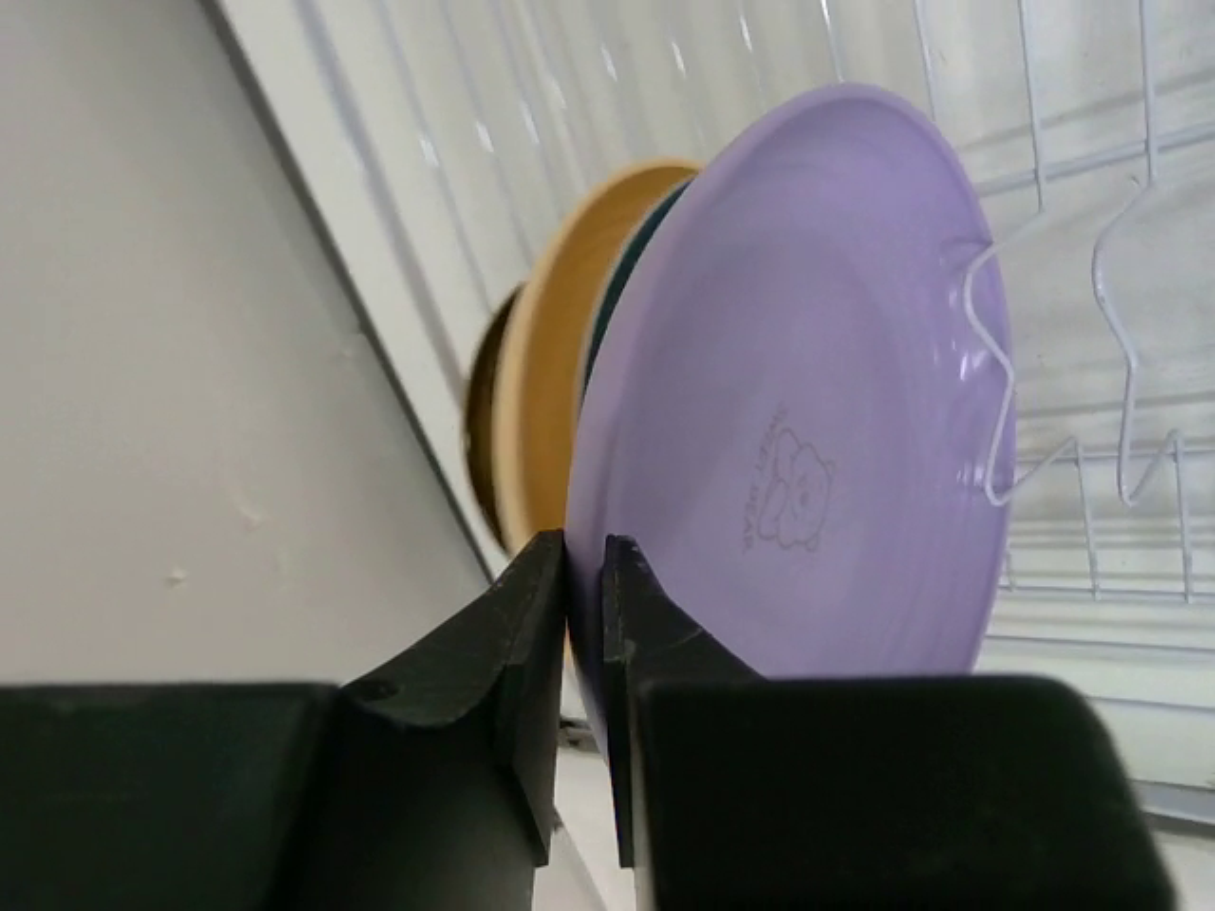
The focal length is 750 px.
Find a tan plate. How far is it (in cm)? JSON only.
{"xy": [555, 308], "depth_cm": 20.2}
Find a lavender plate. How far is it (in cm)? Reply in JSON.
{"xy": [790, 407], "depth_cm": 17.4}
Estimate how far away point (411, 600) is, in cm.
59.0
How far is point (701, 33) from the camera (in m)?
0.31
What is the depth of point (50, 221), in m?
0.44
